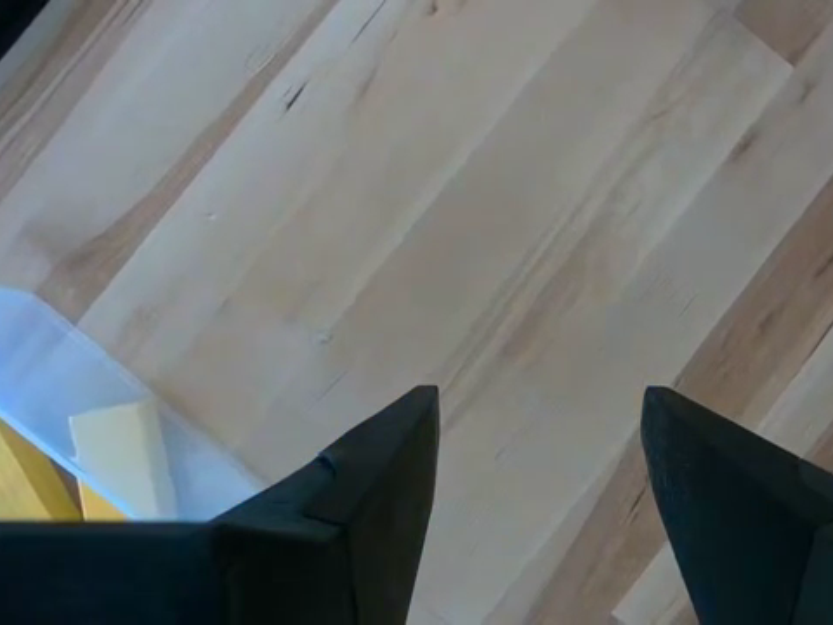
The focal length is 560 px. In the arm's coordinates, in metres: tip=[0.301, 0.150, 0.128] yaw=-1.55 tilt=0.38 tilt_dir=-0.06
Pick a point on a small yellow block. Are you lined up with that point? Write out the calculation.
Small yellow block: pixel (11, 478)
Where the gripper would land: (512, 369)
Error right in the picture ≈ -0.203 m
Error up in the picture ≈ -0.042 m
Picture right, in the arm's axes = (cos(yaw), sin(yaw)) = (cos(-1.55), sin(-1.55)) = (0.021, -1.000)
Picture up, in the arm's axes = (-sin(yaw), cos(yaw)) = (1.000, 0.021)
Move = error right × picture right + error up × picture up = -0.203 × (0.021, -1.000) + (-0.042) × (1.000, 0.021) = (-0.046, 0.202) m
Target = tip + move = (0.301, 0.150) + (-0.046, 0.202) = (0.255, 0.352) m
Length of the move = √((-0.046)² + 0.202²) = 0.207 m
Lined up (within 0.02 m)? 0.207 ≥ 0.02, so no
